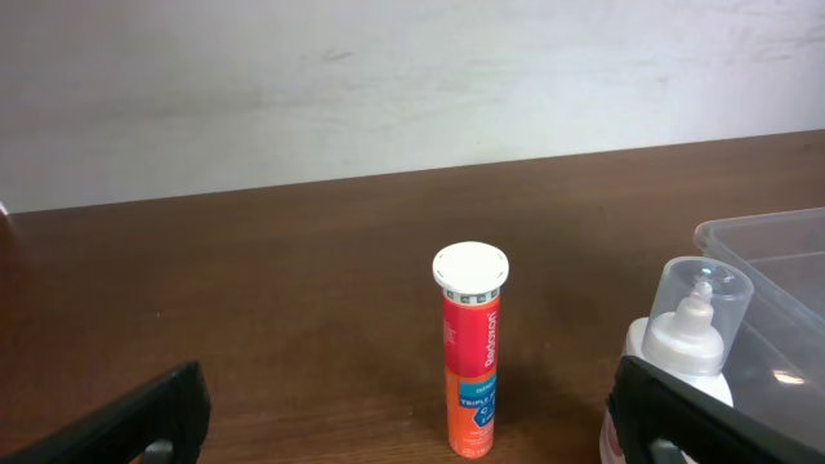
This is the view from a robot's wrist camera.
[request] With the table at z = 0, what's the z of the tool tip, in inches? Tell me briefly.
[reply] The fingertips are 6.8 in off the table.
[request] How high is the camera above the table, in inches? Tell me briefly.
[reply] The lens's height over the table is 9.9 in.
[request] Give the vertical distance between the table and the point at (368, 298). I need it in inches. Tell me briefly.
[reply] Relative to the table, the height of the point at (368, 298) is 0.0 in.
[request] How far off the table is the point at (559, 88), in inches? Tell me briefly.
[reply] The point at (559, 88) is 3.9 in above the table.
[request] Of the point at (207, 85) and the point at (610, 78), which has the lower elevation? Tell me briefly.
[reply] Of the point at (207, 85) and the point at (610, 78), the point at (610, 78) is lower.
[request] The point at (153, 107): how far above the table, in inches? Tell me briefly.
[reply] The point at (153, 107) is 5.2 in above the table.
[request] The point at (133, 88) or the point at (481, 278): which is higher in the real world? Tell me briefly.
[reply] The one that's higher is the point at (133, 88).
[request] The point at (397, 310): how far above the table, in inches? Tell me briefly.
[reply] Measured up from the table, the point at (397, 310) is at 0.0 in.
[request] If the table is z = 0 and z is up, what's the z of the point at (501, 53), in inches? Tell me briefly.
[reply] Measured up from the table, the point at (501, 53) is at 6.1 in.
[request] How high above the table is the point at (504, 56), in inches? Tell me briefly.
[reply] Relative to the table, the height of the point at (504, 56) is 5.9 in.
